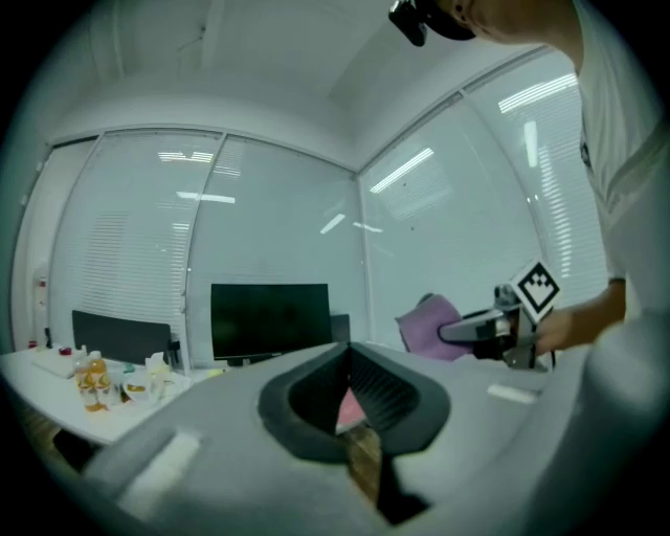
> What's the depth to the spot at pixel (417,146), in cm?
96.9
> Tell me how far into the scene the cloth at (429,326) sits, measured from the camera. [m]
0.234
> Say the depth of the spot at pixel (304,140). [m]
1.286
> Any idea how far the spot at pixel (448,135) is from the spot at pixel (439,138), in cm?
7.3
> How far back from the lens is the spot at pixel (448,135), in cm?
76.0
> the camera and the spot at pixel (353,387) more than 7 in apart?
No.
